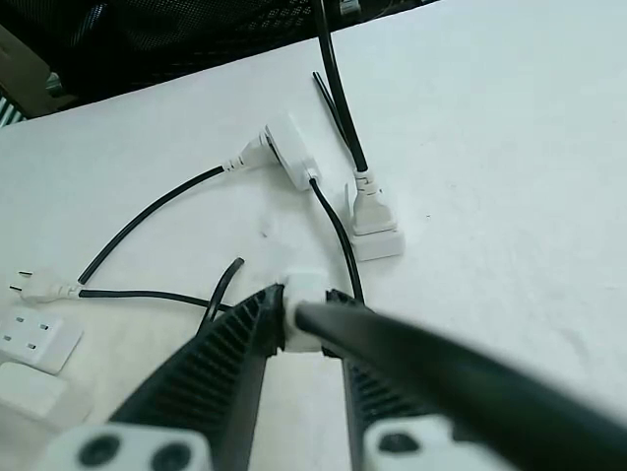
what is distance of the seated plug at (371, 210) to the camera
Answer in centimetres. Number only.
22.8

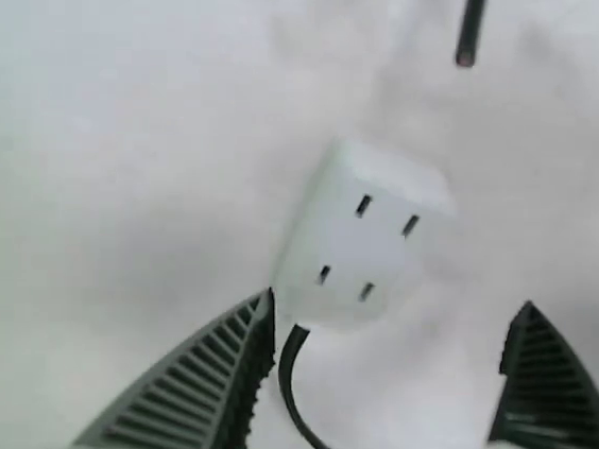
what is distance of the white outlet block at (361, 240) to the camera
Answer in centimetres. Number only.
12.5

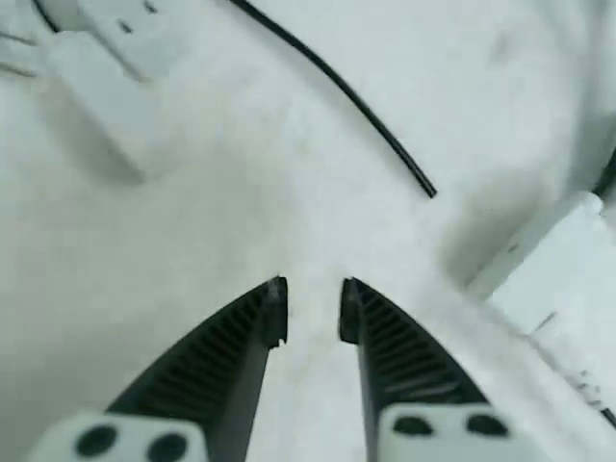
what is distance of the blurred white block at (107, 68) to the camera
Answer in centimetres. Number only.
17.2

